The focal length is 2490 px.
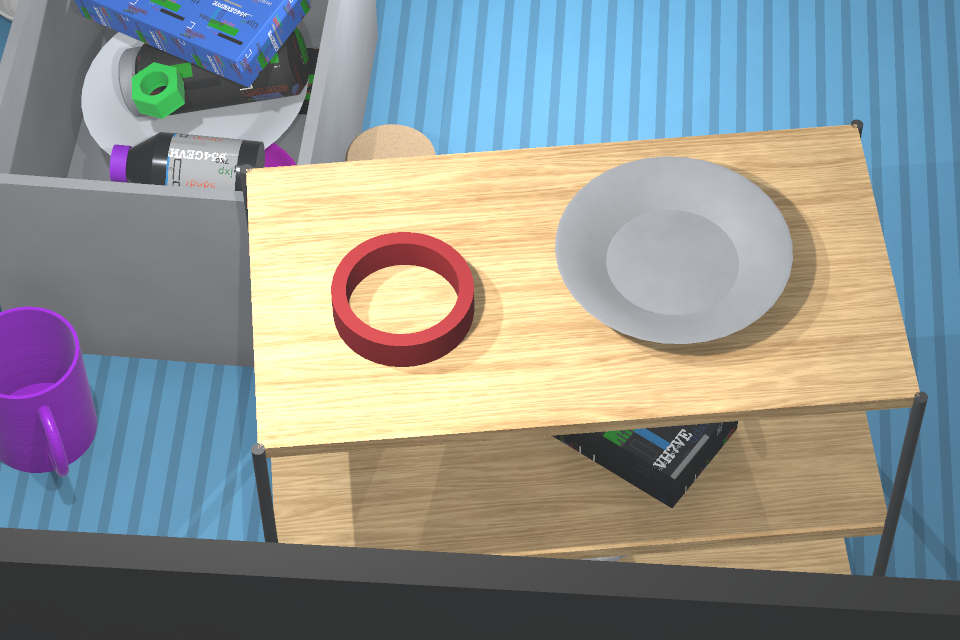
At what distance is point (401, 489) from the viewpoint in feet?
5.87

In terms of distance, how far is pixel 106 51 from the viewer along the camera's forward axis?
214.0 centimetres

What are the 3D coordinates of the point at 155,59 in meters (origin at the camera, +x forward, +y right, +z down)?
(2.068, -0.270, -0.217)

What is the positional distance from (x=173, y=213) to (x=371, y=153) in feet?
0.68

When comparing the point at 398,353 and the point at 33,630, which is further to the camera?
the point at 398,353

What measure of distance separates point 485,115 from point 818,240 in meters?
0.57

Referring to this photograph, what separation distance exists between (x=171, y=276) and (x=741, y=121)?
1.826 feet

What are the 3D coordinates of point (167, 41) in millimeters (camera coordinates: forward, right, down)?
(2035, -256, -228)

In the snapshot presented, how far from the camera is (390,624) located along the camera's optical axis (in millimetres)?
1287

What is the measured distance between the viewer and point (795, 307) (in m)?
1.68

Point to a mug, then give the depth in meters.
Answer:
[52,412], 1.947 meters

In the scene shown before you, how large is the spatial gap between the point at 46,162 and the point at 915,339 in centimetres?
74.7

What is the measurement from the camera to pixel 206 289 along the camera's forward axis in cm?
198.4

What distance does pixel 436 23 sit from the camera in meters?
2.29

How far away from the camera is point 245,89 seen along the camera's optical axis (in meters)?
2.06

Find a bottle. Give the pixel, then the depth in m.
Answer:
[186, 161], 1.982 m

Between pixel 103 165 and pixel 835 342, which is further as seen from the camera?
pixel 103 165

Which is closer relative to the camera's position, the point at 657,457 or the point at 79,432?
the point at 657,457

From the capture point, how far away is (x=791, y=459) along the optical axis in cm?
180.1
